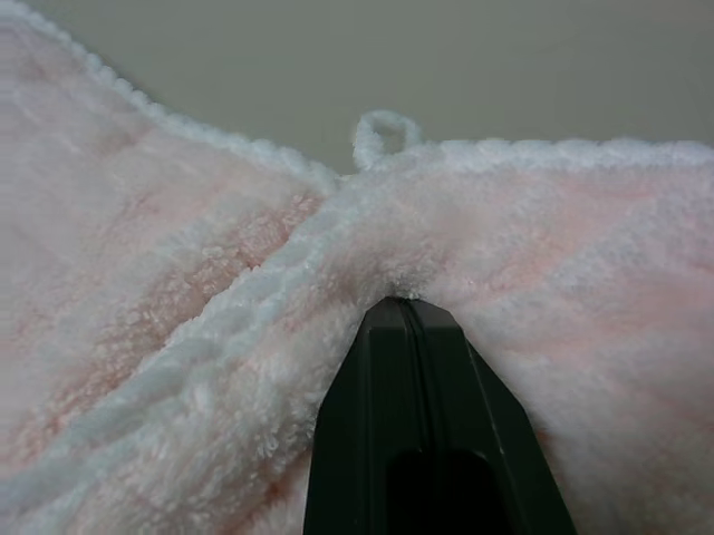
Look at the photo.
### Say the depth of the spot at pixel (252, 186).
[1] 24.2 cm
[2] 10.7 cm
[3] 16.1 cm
2

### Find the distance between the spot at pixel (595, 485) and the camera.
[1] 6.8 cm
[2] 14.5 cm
1

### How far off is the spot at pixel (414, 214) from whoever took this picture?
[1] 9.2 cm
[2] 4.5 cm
1

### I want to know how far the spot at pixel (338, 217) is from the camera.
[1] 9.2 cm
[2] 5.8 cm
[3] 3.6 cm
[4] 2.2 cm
1

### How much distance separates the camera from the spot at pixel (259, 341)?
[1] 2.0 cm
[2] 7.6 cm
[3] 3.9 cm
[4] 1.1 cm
2

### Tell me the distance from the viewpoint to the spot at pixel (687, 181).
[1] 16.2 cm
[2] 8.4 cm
2

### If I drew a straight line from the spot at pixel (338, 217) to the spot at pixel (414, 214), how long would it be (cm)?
1.6 cm

